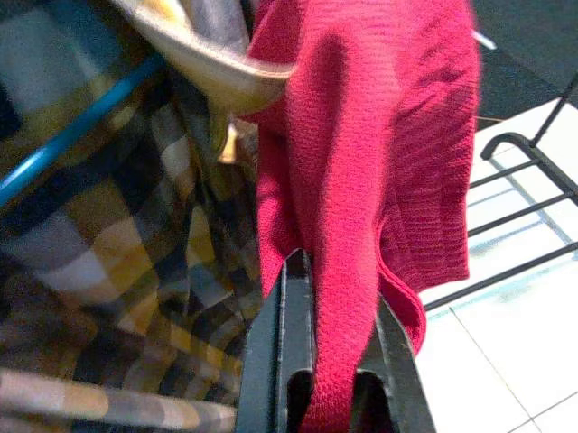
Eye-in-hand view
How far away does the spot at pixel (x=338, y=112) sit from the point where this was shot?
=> Around 7.4 cm.
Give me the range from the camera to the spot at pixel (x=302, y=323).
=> Around 7.0 cm.
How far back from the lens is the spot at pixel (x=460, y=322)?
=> Around 86.3 cm.
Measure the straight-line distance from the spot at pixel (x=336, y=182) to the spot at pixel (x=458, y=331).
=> Around 91.2 cm.
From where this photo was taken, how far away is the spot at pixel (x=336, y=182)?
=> Around 7.0 cm.
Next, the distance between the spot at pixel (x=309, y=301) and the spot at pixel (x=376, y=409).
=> Around 2.2 cm.
